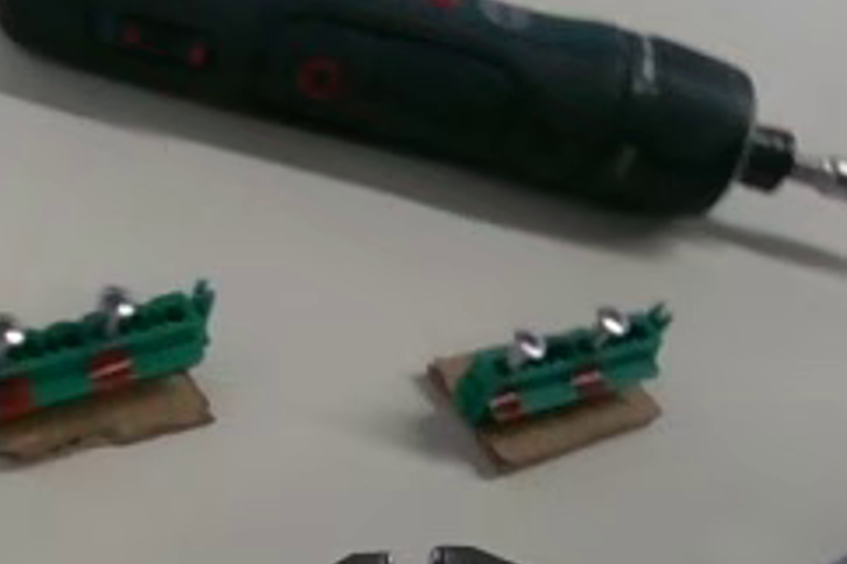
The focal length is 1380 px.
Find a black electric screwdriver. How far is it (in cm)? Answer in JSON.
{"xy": [635, 120], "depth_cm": 31.1}
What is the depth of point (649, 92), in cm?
31.1
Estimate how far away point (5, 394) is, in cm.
22.9
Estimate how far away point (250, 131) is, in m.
0.314
